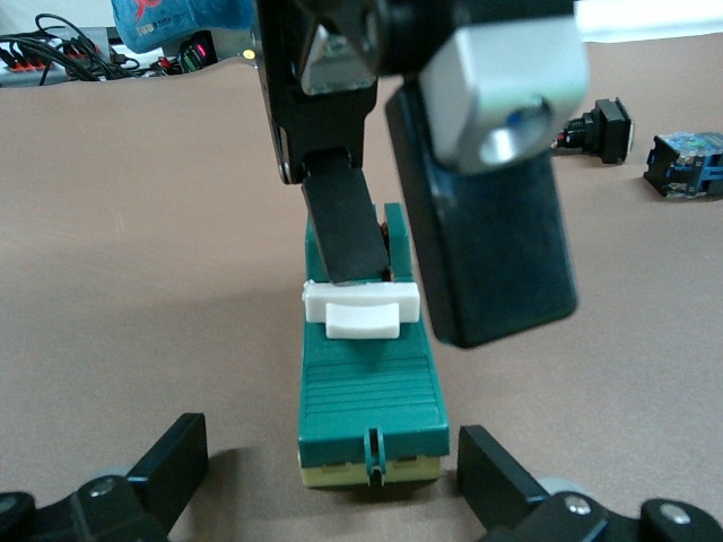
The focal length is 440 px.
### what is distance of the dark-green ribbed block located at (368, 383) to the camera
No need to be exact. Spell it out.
Thirteen centimetres

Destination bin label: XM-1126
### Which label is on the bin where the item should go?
The destination bin is labelled XM-1126.

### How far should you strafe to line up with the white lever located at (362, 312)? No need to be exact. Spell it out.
One centimetre right

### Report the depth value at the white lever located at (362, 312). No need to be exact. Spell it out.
Fourteen centimetres

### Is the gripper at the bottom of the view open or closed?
Open

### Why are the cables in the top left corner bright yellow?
They aren't; they're mostly black.

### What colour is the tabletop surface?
Tan or light brown

